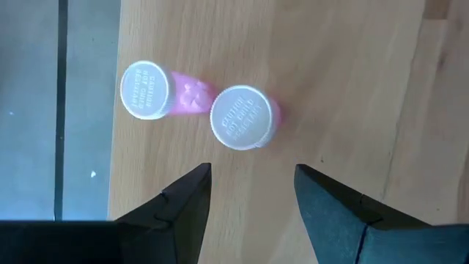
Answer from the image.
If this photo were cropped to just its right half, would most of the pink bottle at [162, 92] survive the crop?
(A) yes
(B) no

(B)

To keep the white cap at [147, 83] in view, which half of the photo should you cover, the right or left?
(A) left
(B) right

(B)

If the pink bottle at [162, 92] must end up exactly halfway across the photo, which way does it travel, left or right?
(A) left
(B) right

(B)

